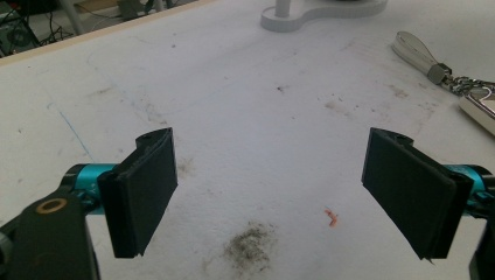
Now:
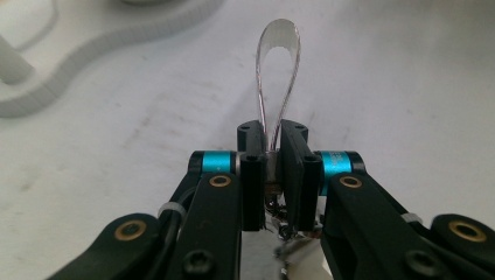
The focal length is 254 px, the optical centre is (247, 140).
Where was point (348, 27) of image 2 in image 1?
[469, 33]
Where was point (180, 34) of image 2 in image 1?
[359, 19]
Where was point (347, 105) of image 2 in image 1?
[467, 60]
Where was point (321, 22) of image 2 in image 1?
[450, 28]
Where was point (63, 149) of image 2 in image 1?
[306, 46]
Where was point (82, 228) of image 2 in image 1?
[326, 70]
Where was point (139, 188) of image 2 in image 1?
[351, 65]
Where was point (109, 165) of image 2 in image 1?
[333, 55]
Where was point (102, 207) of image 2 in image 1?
[334, 66]
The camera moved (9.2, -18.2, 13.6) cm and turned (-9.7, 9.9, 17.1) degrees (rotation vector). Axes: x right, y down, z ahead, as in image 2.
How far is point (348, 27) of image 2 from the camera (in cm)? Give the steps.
Same point in image 1: (469, 33)
Lens distortion: small
Corrected for the turn = (469, 33) rotated by (9.7, -9.9, -17.1) degrees = (375, -61)
Disparity in y = -61 - 27 = -88 px
Pixels from centre = -61 - 140 = -201 px
Depth = (focal length * move down - pixels from centre * move ahead) / disparity = (254 * (-18.2) - (-201) * 13.6) / (-88) = (-4622.8 - (-2733.6)) / (-88) = -1889.2 / (-88) = 21.5 cm
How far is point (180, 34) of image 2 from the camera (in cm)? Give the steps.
Same point in image 1: (359, 19)
Lens distortion: small
Corrected for the turn = (359, 19) rotated by (9.7, -9.9, -17.1) degrees = (271, -55)
Disparity in x = 271 - 180 = 91 px
Pixels from centre = 271 - 247 = 24 px
Depth = (focal length * move right - pixels from centre * move ahead) / disparity = (254 * 9.2 - 24 * 13.6) / 91 = (2336.8 - 326.4) / 91 = 2010.4 / 91 = 22.1 cm
